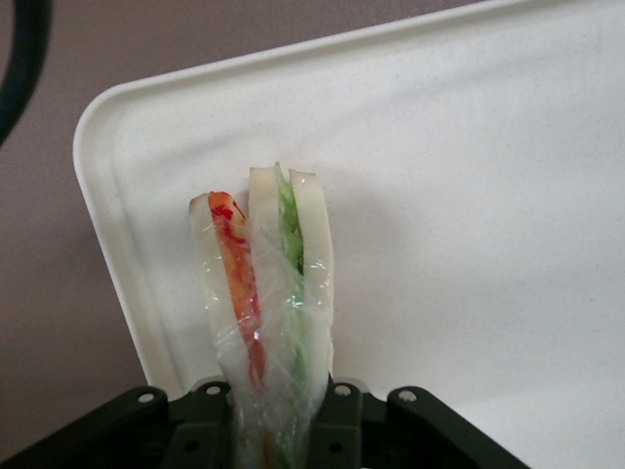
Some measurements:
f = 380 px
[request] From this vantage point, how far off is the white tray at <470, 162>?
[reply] Close to 17 centimetres.
